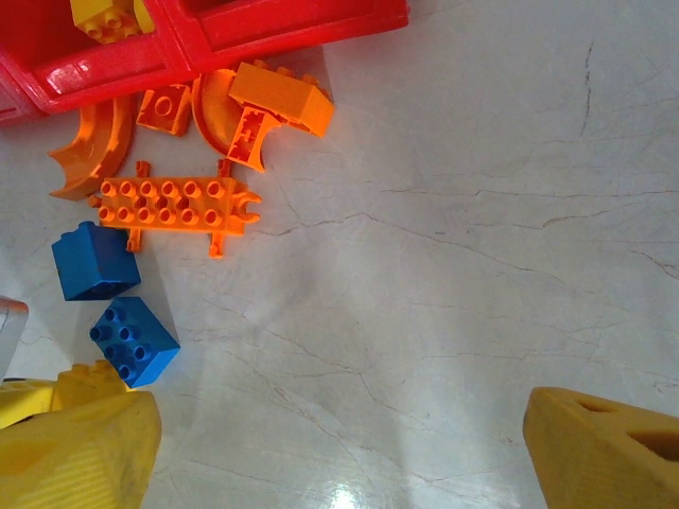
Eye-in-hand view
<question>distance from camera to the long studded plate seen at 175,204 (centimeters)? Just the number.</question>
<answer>24.7</answer>
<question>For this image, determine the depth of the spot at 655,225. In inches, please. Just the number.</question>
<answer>7.3</answer>
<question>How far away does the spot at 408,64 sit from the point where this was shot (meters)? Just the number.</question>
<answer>0.227</answer>
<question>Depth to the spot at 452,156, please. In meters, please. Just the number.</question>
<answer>0.216</answer>
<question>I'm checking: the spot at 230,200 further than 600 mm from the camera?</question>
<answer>no</answer>
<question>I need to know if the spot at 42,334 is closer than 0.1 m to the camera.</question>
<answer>no</answer>
